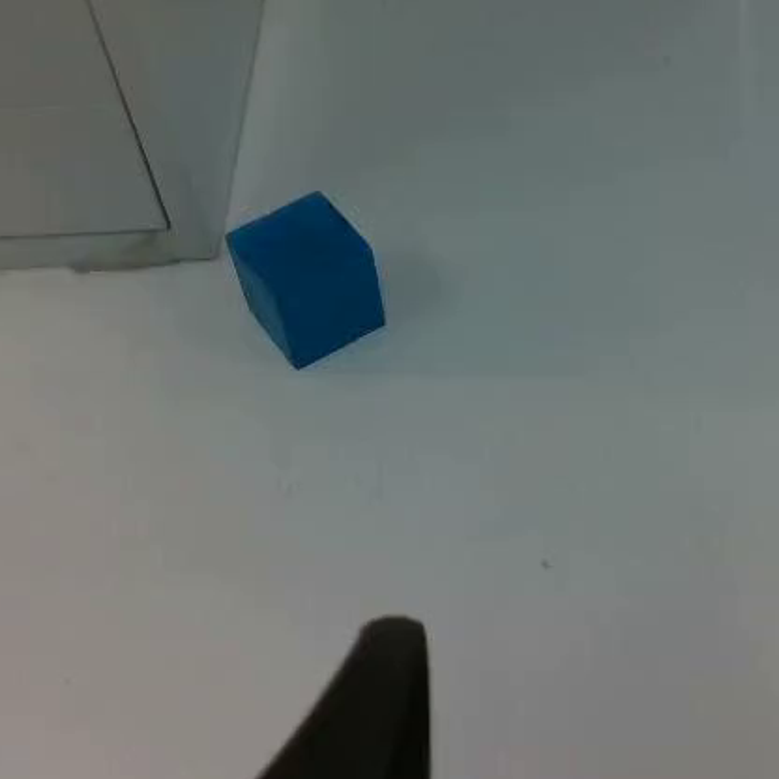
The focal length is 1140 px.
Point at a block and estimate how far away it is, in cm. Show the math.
Location: (309, 279)
Opposite edges: (276, 209), (344, 345)
Size in the image = √((344 - 276)² + (345 - 209)²) = 152 px
Real size ≈ 6.8 cm
Depth = focal length × real size / size in the image = 1140 × 6.8 / 152 = 51.0 cm
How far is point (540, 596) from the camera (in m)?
0.444
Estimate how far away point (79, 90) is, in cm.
49.5
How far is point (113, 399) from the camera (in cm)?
51.9
